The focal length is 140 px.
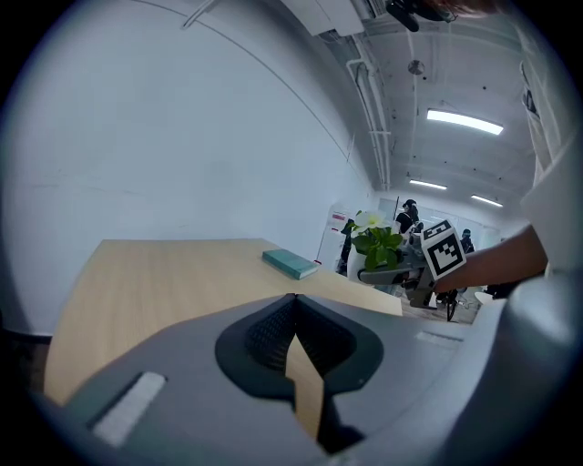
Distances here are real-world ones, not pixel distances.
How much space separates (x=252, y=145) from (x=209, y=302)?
951mm

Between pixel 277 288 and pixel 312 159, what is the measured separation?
4.587 feet

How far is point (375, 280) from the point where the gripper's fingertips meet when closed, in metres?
0.18

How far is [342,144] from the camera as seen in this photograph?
1.86 m

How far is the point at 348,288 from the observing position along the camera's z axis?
55.3 cm

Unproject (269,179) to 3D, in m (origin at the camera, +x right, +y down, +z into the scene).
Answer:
(-0.184, -0.406, 1.036)

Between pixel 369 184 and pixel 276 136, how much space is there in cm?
390.1

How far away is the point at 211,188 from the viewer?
726 millimetres

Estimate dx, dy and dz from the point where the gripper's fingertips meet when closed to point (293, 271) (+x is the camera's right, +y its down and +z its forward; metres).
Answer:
(-0.003, 0.116, 0.454)

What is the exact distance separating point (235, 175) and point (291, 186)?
1.846 feet

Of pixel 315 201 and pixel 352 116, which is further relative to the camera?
pixel 352 116

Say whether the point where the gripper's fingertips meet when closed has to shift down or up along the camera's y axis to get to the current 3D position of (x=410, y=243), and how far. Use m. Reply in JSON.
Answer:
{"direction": "up", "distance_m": 0.029}

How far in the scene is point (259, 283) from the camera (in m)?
0.46

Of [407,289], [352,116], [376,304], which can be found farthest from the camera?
[352,116]

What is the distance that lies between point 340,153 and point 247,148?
62.87 inches

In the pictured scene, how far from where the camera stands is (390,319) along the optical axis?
0.07m

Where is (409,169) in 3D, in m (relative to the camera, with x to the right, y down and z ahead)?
(4.148, -2.198, 3.792)

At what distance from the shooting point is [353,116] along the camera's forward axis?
198.9 centimetres

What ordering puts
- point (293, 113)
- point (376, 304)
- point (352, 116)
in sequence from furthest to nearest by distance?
point (352, 116) > point (293, 113) > point (376, 304)

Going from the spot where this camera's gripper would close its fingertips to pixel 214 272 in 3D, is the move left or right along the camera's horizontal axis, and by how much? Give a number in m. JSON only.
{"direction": "left", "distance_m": 0.284}

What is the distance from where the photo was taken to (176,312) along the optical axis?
0.746 feet

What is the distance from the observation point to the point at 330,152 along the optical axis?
1.64m

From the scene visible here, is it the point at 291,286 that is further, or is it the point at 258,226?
the point at 258,226

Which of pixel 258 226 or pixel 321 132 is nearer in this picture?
pixel 258 226

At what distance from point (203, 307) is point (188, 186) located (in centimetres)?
64.8

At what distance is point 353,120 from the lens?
202.9cm

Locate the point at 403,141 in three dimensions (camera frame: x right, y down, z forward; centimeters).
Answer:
(305.5, -249.6, 280.1)
